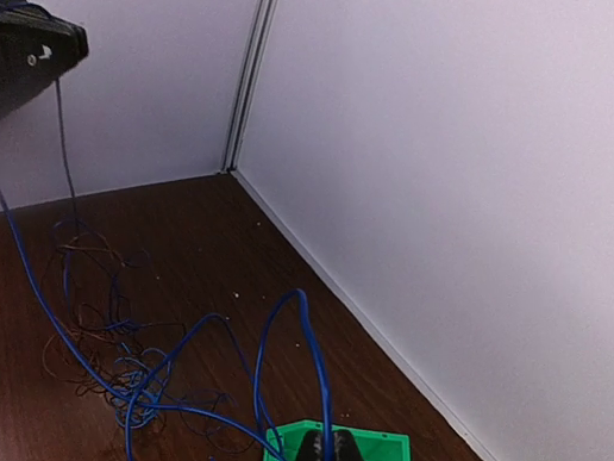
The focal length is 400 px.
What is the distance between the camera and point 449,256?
58.2cm

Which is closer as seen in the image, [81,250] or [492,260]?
[492,260]

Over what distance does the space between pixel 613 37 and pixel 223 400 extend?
2.257 ft

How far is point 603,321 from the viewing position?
404mm

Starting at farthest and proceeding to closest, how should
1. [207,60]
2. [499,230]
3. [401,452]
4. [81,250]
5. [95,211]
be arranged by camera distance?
[207,60]
[95,211]
[81,250]
[499,230]
[401,452]

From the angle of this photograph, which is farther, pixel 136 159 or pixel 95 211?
pixel 136 159

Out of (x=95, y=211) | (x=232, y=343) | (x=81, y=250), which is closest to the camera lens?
(x=232, y=343)

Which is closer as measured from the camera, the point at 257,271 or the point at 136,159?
the point at 257,271

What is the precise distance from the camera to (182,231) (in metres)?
0.780

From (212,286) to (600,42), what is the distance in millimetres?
689

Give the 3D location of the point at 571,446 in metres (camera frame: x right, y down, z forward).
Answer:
(0.387, 0.318, 0.445)

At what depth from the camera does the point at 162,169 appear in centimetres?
92.3

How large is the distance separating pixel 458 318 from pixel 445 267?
0.084 meters

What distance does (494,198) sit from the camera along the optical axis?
0.508 metres

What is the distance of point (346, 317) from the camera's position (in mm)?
722

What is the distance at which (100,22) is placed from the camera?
61.5 centimetres

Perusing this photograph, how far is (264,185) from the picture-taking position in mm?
939

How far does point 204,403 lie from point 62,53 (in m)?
0.485

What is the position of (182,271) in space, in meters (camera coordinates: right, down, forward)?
(-0.223, 0.072, 0.699)

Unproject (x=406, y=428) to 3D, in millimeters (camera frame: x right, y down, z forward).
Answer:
(153, 309, 566)

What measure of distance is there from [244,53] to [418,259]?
60.0 cm

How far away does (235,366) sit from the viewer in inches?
22.82

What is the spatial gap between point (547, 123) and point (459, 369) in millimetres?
401
